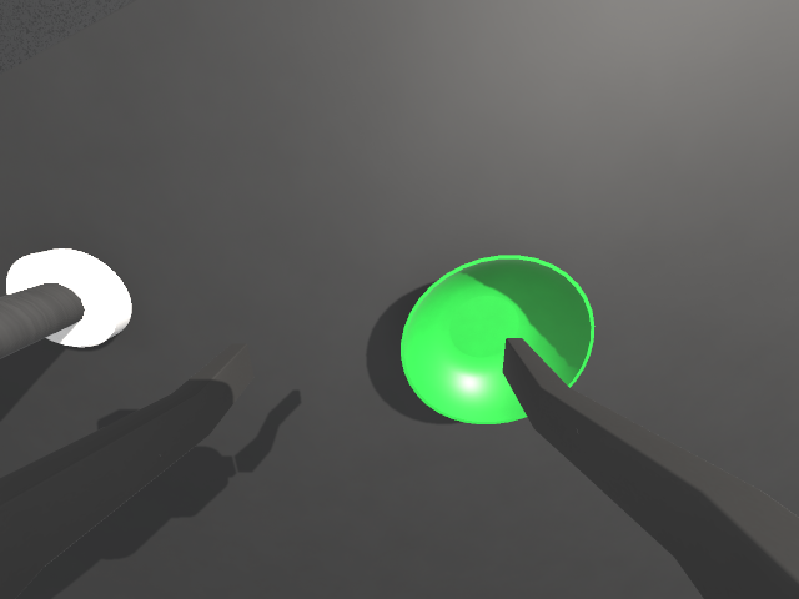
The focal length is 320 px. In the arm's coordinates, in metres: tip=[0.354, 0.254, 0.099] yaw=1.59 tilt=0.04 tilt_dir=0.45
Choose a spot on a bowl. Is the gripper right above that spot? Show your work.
Bowl: at (477, 330)
Where the gripper would land: (386, 251)
Gap right in the picture ≈ 0.086 m
Gap up in the picture ≈ -0.081 m
Picture right, in the arm's axes = (cos(yaw), sin(yaw)) = (cos(1.59), sin(1.59)) = (-0.019, 1.000)
Picture up, in the arm's axes = (-sin(yaw), cos(yaw)) = (-1.000, -0.019)
Move = gap right * picture right + gap up * picture up = 0.086 * (-0.019, 1.000) + (-0.081) * (-1.000, -0.019) = (0.079, 0.088) m
Goal = tip + move = (0.354, 0.254) + (0.079, 0.088) = (0.433, 0.342) m
Distance to move = sqrt(0.079^2 + 0.088^2) = 0.118 m
Lined up (within 0.02 m)? 0.118 >= 0.02, so no
